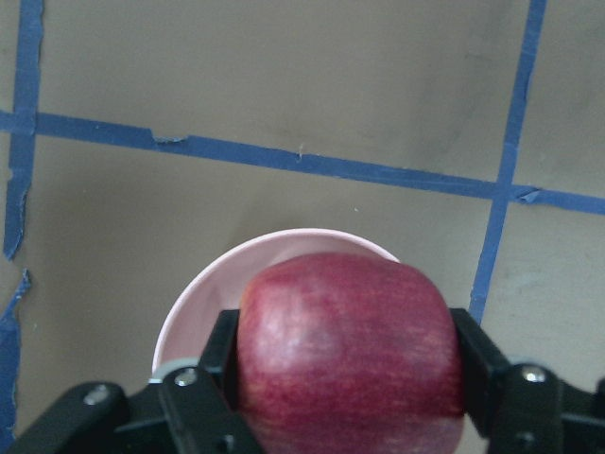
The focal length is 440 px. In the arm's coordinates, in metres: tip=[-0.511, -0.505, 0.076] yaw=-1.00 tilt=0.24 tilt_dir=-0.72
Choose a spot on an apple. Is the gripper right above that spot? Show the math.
Apple: at (350, 368)
Going straight down, the gripper lands at: (342, 332)
Offset right in the image ~ -0.009 m
Offset up in the image ~ 0.007 m (measured in the arm's xy plane; from this camera angle, the point appears below the landing spot)
Image right, in the arm's axes = (cos(yaw), sin(yaw)) = (cos(-1.00), sin(-1.00)) = (0.540, -0.841)
Image up, in the arm's axes = (-sin(yaw), cos(yaw)) = (0.841, 0.540)
Move = offset right * image right + offset up * image up = -0.009 * (0.540, -0.841) + 0.007 * (0.841, 0.540) = (0.001, 0.011) m
Target = tip + move = (-0.511, -0.505) + (0.001, 0.011) = (-0.510, -0.494) m
Distance to move = sqrt(0.001**2 + 0.011**2) = 0.011 m
Lined up (within 0.02 m)? 0.011 < 0.02, so yes
